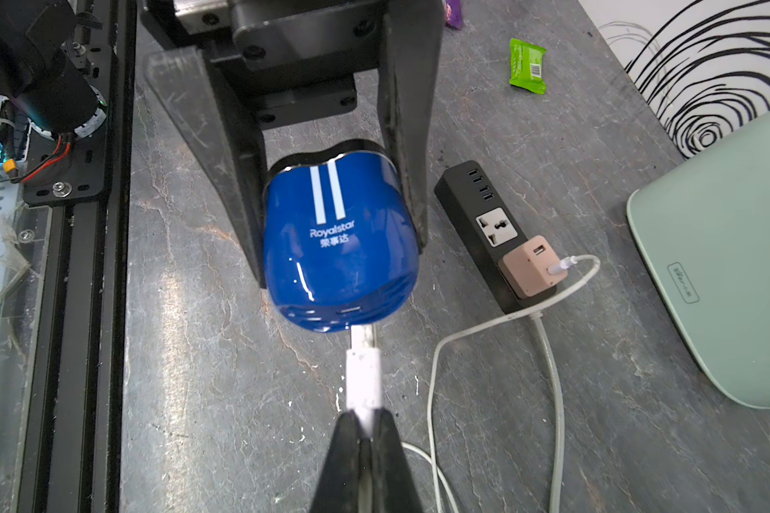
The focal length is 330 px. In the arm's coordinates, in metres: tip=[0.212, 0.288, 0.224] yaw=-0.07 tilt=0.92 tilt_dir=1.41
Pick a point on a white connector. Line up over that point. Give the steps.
White connector: at (364, 381)
Spot straight below the gripper: (334, 415)
Gap right in the image ≈ -0.003 m
Gap up in the image ≈ 0.011 m
Image right, in the arm's axes = (cos(yaw), sin(yaw)) = (cos(-0.07), sin(-0.07)) = (0.998, -0.070)
Image up, in the arm's axes = (-sin(yaw), cos(yaw)) = (0.070, 0.998)
Move = gap right × image right + gap up × image up = -0.003 × (0.998, -0.070) + 0.011 × (0.070, 0.998) = (-0.002, 0.011) m
Goal = tip + move = (0.212, 0.288) + (-0.002, 0.011) = (0.210, 0.299) m
Length of the move = √((-0.002)² + 0.011²) = 0.011 m
Lined up already (within 0.02 m)? 0.011 < 0.02, so yes
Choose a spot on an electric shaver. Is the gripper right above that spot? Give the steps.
Electric shaver: at (335, 210)
Spot straight below the gripper: (334, 415)
Gap right in the image ≈ -0.013 m
Gap up in the image ≈ 0.059 m
Image right, in the arm's axes = (cos(yaw), sin(yaw)) = (cos(-0.07), sin(-0.07)) = (0.998, -0.070)
Image up, in the arm's axes = (-sin(yaw), cos(yaw)) = (0.070, 0.998)
Move = gap right × image right + gap up × image up = -0.013 × (0.998, -0.070) + 0.059 × (0.070, 0.998) = (-0.009, 0.060) m
Goal = tip + move = (0.212, 0.288) + (-0.009, 0.060) = (0.203, 0.348) m
Length of the move = √((-0.009)² + 0.060²) = 0.061 m
Lined up (within 0.02 m)? 0.061 ≥ 0.02, so no
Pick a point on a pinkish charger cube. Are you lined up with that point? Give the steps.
Pinkish charger cube: at (532, 266)
Spot straight below the gripper: (334, 415)
Gap right in the image ≈ 0.160 m
Gap up in the image ≈ 0.110 m
Image right, in the arm's axes = (cos(yaw), sin(yaw)) = (cos(-0.07), sin(-0.07)) = (0.998, -0.070)
Image up, in the arm's axes = (-sin(yaw), cos(yaw)) = (0.070, 0.998)
Move = gap right × image right + gap up × image up = 0.160 × (0.998, -0.070) + 0.110 × (0.070, 0.998) = (0.167, 0.099) m
Goal = tip + move = (0.212, 0.288) + (0.167, 0.099) = (0.379, 0.387) m
Length of the move = √(0.167² + 0.099²) = 0.194 m
Lined up (within 0.02 m)? 0.194 ≥ 0.02, so no
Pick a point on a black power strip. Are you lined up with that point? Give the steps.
Black power strip: at (479, 210)
Spot straight below the gripper: (334, 415)
Gap right in the image ≈ 0.142 m
Gap up in the image ≈ 0.183 m
Image right, in the arm's axes = (cos(yaw), sin(yaw)) = (cos(-0.07), sin(-0.07)) = (0.998, -0.070)
Image up, in the arm's axes = (-sin(yaw), cos(yaw)) = (0.070, 0.998)
Move = gap right × image right + gap up × image up = 0.142 × (0.998, -0.070) + 0.183 × (0.070, 0.998) = (0.155, 0.173) m
Goal = tip + move = (0.212, 0.288) + (0.155, 0.173) = (0.367, 0.461) m
Length of the move = √(0.155² + 0.173²) = 0.232 m
Lined up (within 0.02 m)? 0.232 ≥ 0.02, so no
